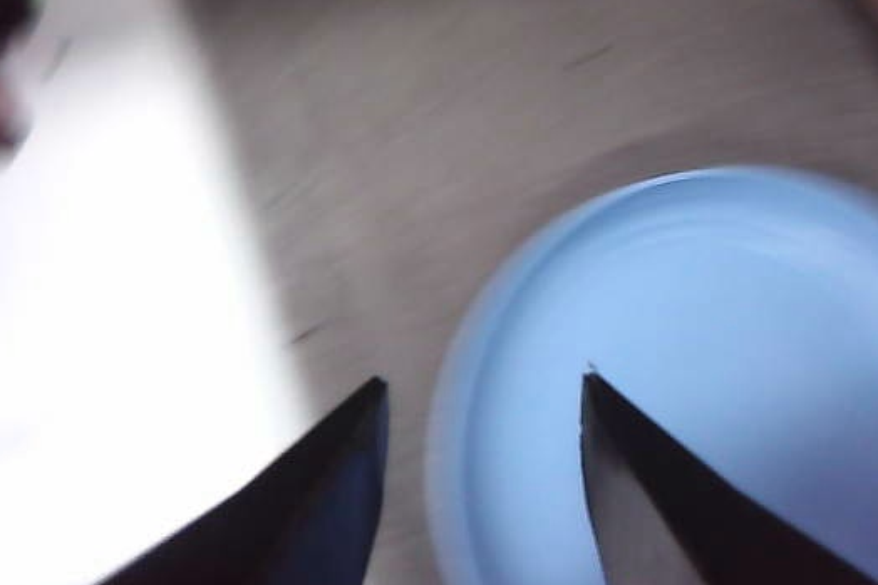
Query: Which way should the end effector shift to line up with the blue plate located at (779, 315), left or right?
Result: Right, as far as I can tell.
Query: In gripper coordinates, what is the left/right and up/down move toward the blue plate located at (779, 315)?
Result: You'd move 106 millimetres right and 58 millimetres down.
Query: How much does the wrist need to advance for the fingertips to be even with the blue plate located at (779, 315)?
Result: 137 millimetres ahead.
